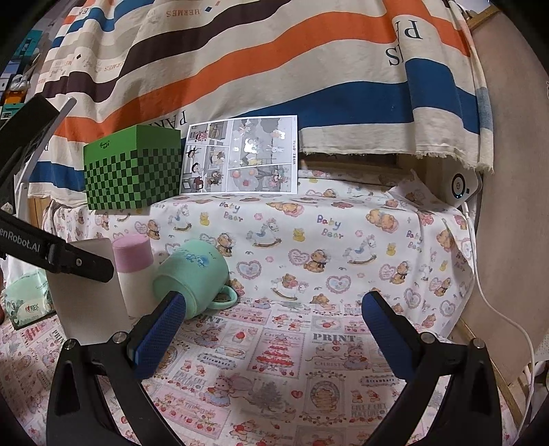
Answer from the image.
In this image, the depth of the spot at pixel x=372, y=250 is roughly 0.26 meters.
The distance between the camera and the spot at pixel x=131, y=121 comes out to 0.34 meters.
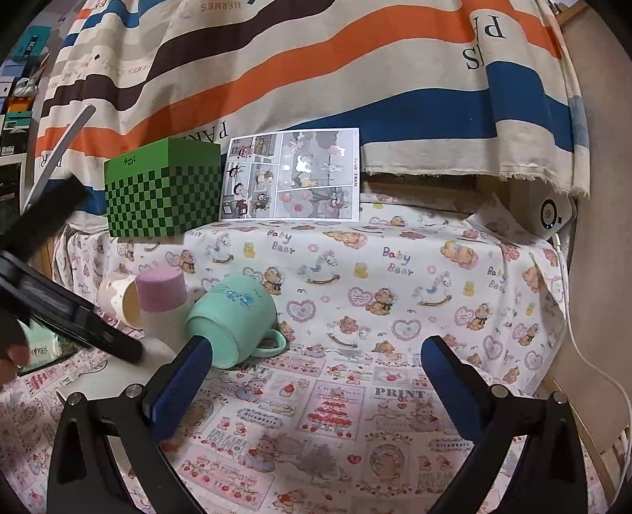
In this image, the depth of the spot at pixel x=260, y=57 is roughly 0.33 meters.
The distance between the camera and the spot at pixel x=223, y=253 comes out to 0.30 meters.
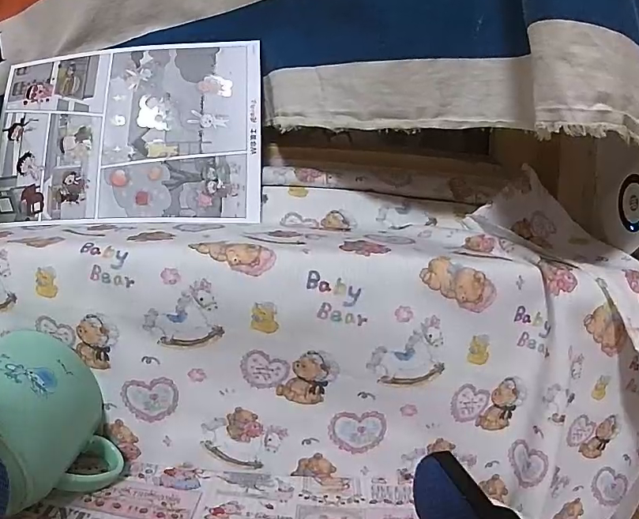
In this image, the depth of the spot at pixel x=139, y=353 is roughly 0.27 meters.
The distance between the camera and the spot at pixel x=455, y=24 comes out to 0.28 meters.
